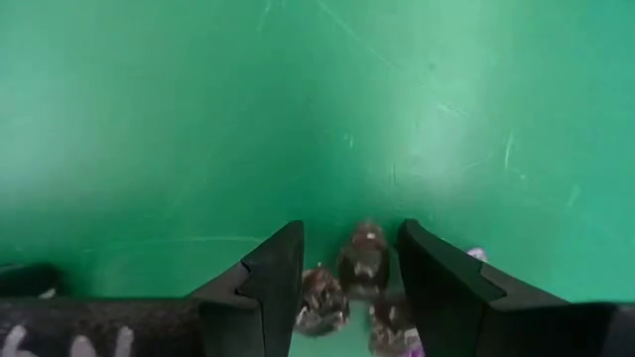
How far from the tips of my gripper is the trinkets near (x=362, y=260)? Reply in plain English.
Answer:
The distance separating the trinkets near (x=362, y=260) from the fingertips is 0.9 cm.
